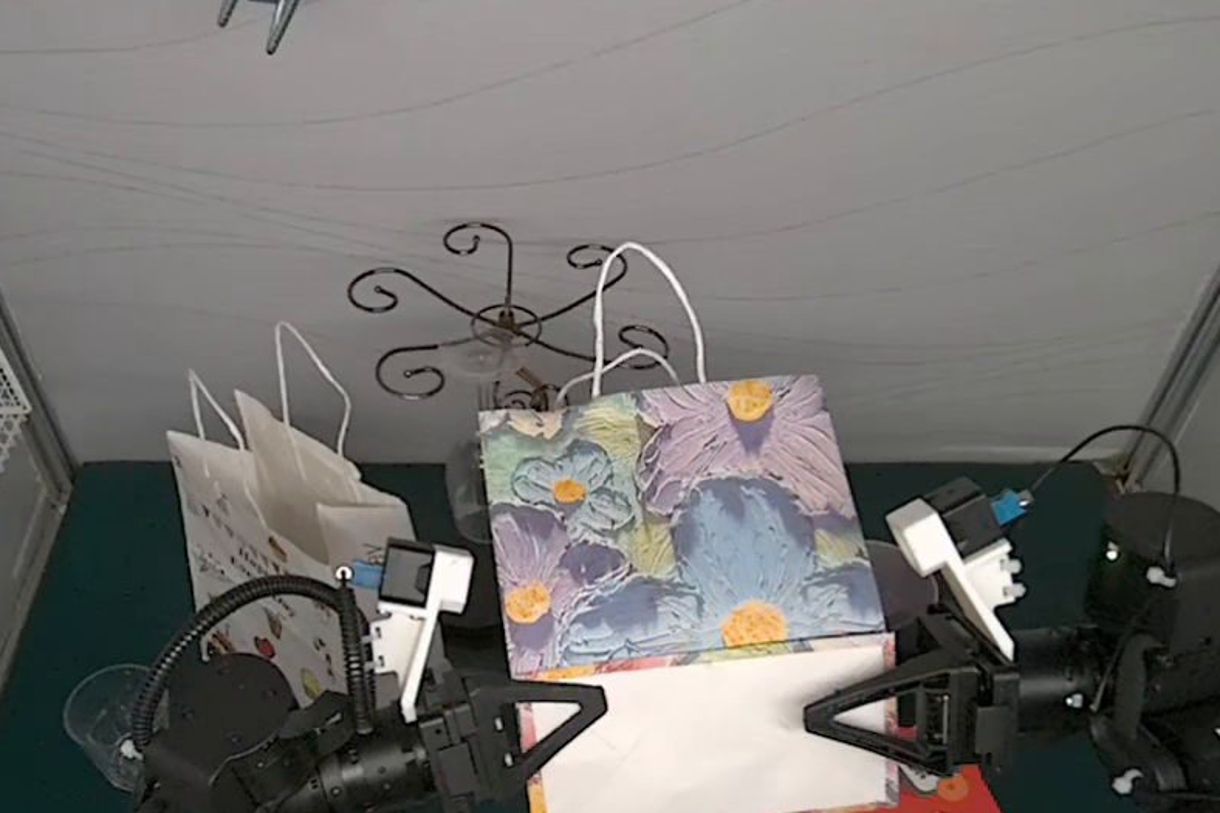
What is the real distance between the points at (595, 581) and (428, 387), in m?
0.270
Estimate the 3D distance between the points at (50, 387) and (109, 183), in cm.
26.3
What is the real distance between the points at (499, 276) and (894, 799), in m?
0.532
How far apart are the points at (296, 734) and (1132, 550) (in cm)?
41.5
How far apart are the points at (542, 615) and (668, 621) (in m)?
0.069
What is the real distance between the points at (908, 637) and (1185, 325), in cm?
72.3
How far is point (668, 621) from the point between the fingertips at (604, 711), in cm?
6.1
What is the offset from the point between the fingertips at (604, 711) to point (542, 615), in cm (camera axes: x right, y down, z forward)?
-3.4, -5.3, -0.2
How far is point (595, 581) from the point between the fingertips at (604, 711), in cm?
7.2
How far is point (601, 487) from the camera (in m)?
0.652
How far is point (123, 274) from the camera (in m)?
1.071
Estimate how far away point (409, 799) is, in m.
0.593
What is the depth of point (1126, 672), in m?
0.566
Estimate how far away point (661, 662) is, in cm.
62.4
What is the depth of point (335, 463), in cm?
88.6
